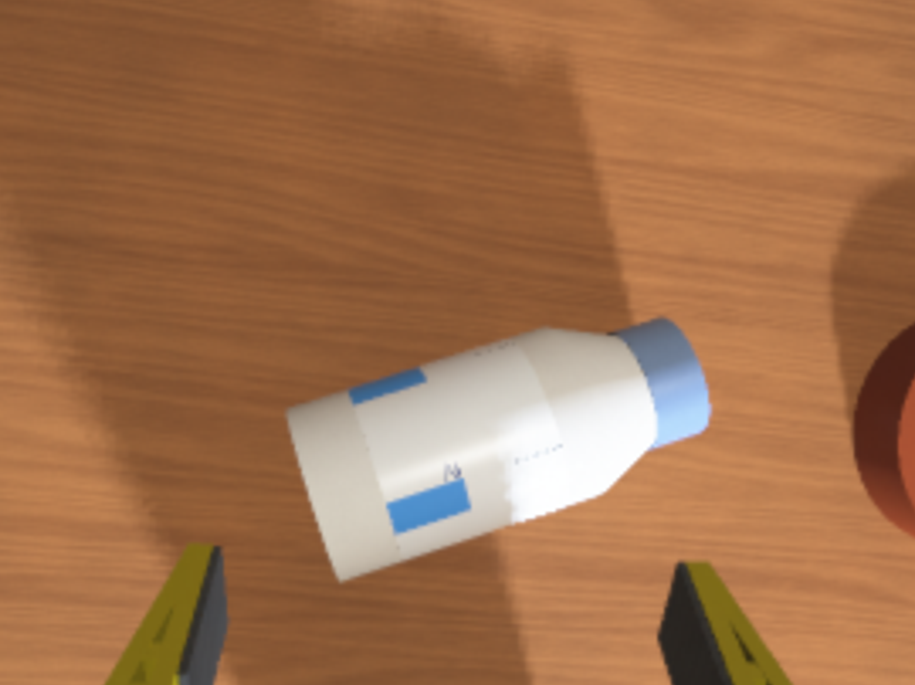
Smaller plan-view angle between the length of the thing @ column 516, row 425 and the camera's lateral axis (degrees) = 17 deg
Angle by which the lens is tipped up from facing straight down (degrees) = 11 deg
